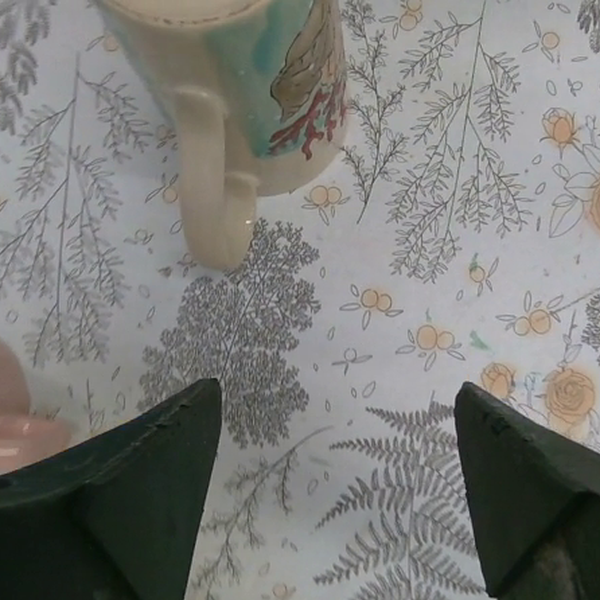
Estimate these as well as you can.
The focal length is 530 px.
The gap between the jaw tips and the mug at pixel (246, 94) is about 11 centimeters.
